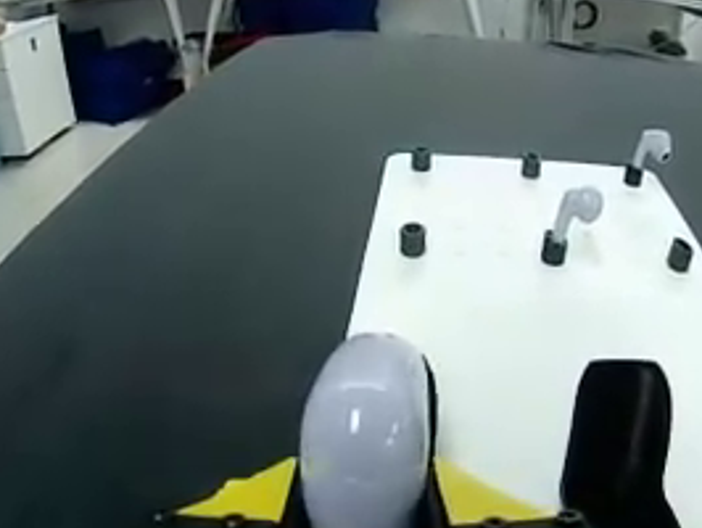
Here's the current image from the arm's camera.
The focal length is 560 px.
What's farther from the viewpoint: the spot at pixel column 72, row 492 or the grey case at column 368, row 431? Answer: the spot at pixel column 72, row 492
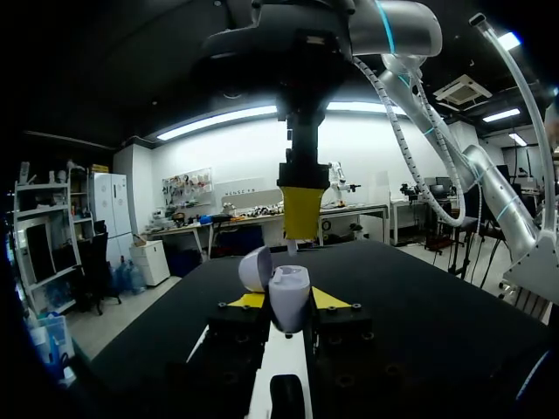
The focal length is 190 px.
What's farther from the viewpoint: the spot at pixel column 176, row 162 or the spot at pixel column 167, row 345? Answer: the spot at pixel column 176, row 162
